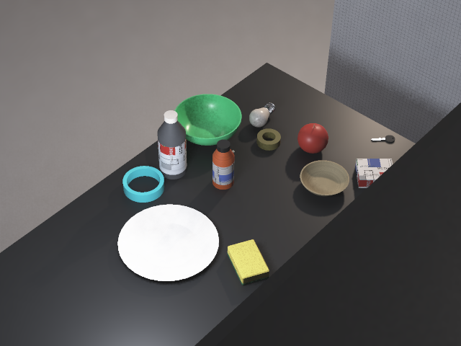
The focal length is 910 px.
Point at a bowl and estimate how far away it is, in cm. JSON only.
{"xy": [209, 118], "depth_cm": 224.9}
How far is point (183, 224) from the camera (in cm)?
200.0
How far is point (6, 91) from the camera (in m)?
3.703
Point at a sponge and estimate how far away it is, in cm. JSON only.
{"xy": [248, 262], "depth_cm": 189.8}
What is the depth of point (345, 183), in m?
2.080
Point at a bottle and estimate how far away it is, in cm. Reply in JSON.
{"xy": [223, 166], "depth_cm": 203.1}
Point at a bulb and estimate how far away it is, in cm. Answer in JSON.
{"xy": [261, 115], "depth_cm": 220.6}
